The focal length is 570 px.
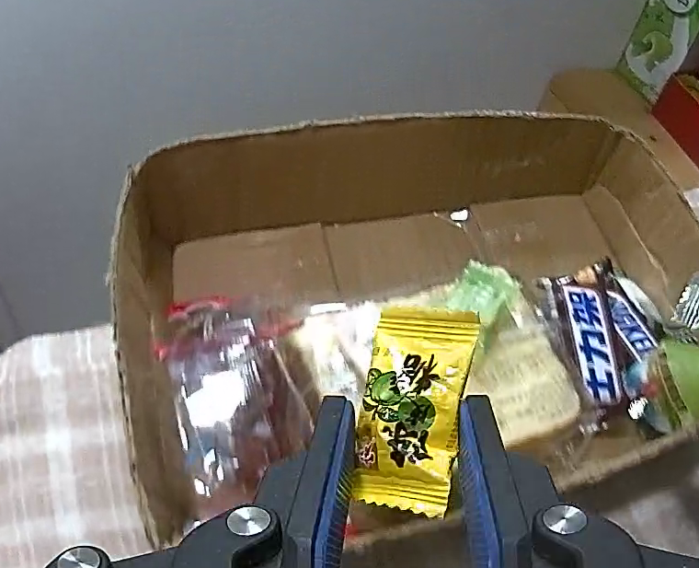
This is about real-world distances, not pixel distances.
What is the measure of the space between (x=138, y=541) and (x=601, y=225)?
11.46 inches

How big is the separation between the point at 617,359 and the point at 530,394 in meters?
0.053

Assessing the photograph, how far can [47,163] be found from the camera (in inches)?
24.90

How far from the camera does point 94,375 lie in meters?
0.241

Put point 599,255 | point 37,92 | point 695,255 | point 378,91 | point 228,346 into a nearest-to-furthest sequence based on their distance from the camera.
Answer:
1. point 228,346
2. point 695,255
3. point 599,255
4. point 37,92
5. point 378,91

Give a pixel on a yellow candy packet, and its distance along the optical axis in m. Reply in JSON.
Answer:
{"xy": [408, 424], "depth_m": 0.121}

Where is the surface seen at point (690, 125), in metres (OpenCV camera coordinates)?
(0.513, -0.240, 0.724)

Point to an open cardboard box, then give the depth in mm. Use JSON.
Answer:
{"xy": [234, 180], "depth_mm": 256}

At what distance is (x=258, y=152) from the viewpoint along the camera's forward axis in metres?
0.248

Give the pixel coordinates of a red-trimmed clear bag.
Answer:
(224, 383)

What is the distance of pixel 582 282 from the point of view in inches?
9.36

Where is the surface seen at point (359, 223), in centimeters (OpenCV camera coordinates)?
(0.5, -3.2, 29.5)

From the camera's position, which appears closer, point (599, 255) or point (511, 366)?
point (511, 366)

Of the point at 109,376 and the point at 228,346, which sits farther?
the point at 109,376

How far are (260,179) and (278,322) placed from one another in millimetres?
75

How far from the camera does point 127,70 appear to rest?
1.885 ft

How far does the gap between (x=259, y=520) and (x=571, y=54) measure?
2.932 ft

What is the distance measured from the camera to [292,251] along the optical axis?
0.914ft

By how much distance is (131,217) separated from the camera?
0.731 feet

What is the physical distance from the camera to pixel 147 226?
0.246m
